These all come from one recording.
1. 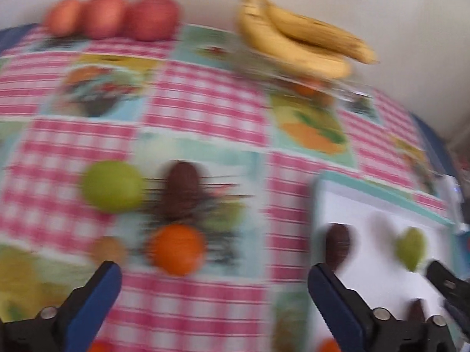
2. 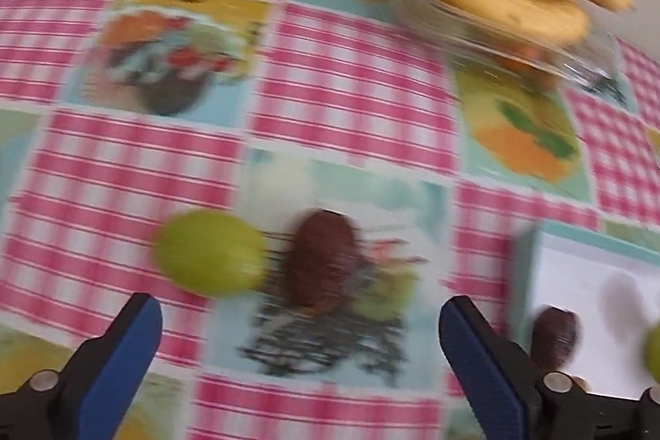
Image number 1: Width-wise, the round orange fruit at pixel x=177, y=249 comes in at 1.5 in.
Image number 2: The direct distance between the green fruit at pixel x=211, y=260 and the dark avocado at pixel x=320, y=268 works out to 1.9 in.
